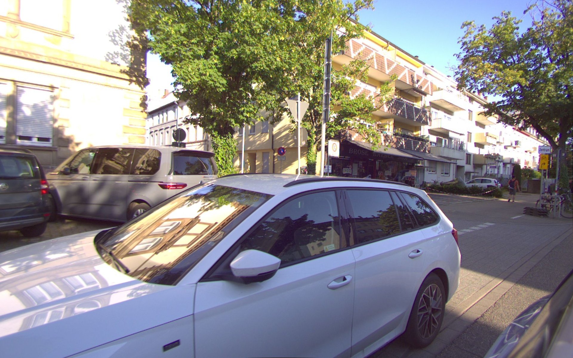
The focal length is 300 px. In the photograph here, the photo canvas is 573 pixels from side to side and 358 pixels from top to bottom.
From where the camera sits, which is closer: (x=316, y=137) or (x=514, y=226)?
(x=514, y=226)

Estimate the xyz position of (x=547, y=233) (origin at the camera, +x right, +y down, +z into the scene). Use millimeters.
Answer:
(7386, 1546, 8270)

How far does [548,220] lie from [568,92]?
26.9 ft

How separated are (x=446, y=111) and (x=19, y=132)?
35.9 m

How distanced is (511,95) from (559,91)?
2313 millimetres

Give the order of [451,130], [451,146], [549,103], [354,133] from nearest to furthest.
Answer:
[549,103]
[354,133]
[451,130]
[451,146]

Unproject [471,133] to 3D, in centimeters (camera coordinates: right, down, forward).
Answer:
(2507, -541, 3934)

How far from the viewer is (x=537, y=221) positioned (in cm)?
1051

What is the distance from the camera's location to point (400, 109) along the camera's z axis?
23.5 m

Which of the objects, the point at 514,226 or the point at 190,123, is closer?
the point at 514,226

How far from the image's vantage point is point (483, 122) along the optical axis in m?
41.3

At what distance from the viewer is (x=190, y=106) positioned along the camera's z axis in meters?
11.0

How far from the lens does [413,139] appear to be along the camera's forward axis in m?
25.0

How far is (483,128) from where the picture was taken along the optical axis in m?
41.5

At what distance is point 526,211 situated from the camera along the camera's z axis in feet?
43.6

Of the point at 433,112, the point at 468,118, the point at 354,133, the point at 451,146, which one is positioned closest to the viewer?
the point at 354,133

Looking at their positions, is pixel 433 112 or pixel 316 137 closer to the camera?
pixel 316 137

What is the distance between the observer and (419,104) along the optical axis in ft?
92.7

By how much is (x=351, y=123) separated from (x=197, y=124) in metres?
9.26

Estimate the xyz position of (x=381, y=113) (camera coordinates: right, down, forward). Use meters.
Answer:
(8.01, -4.81, 23.91)

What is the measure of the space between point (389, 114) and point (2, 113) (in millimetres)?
23042

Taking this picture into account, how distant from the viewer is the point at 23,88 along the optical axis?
933 centimetres

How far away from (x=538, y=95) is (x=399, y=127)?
11.3 meters
